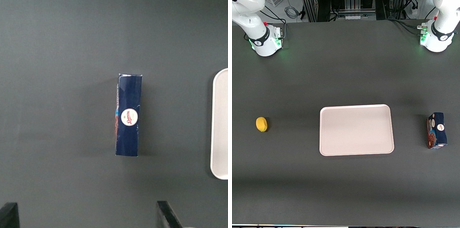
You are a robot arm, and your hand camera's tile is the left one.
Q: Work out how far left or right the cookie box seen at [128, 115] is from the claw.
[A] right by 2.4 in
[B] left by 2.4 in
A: [A] right by 2.4 in
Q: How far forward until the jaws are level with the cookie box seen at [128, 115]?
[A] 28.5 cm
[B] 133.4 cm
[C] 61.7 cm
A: [A] 28.5 cm
